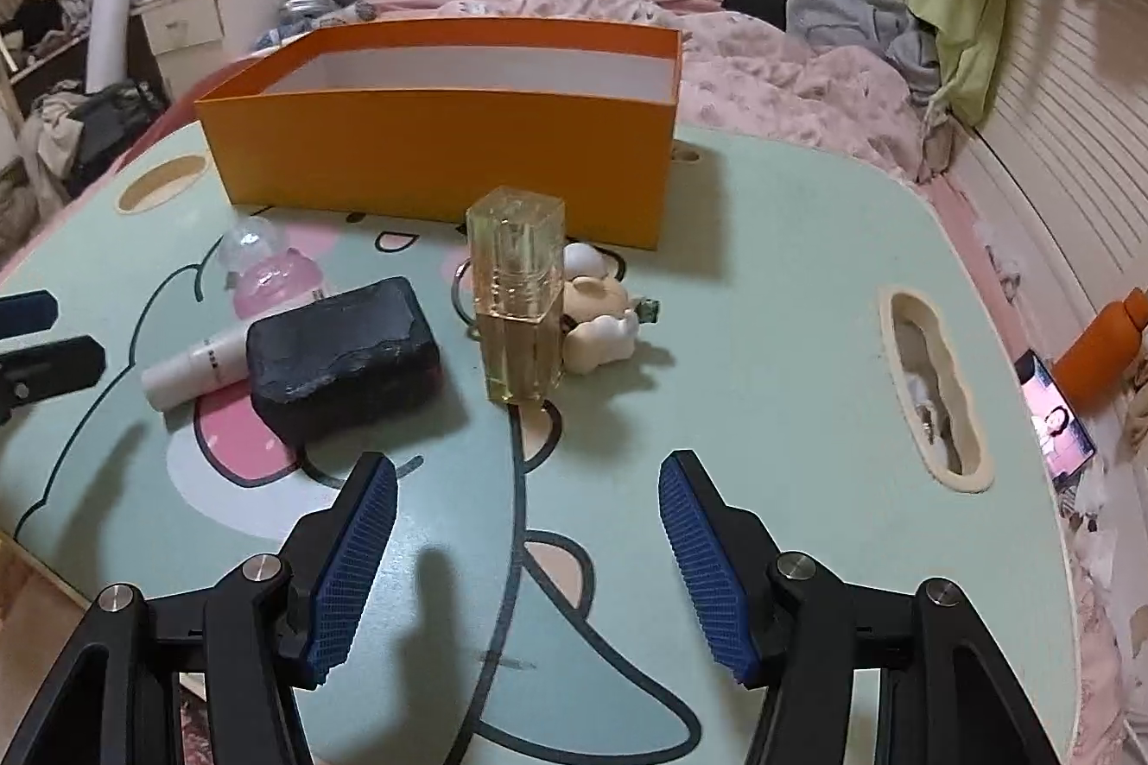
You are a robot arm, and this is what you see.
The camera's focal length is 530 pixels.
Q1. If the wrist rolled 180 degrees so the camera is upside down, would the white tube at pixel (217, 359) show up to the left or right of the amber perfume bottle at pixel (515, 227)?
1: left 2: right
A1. 2

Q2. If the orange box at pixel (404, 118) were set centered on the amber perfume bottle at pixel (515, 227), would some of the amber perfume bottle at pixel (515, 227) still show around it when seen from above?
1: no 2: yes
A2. 1

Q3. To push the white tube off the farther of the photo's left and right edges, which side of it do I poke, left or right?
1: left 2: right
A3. 1

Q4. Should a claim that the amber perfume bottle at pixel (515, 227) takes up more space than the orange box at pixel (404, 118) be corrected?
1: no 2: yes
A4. 2

